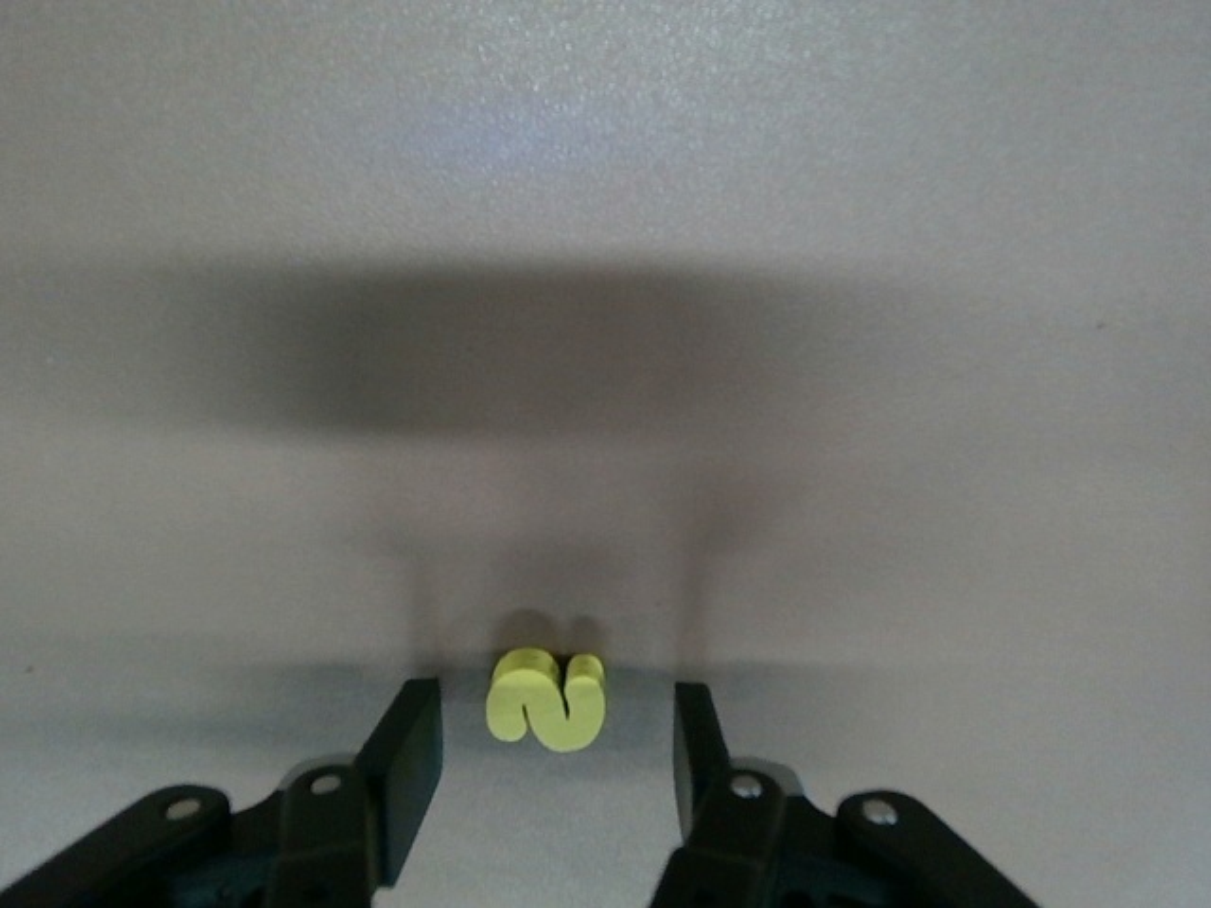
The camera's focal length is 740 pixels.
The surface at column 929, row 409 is 0.0 in above the tabletop.
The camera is 5.3 in above the tabletop.
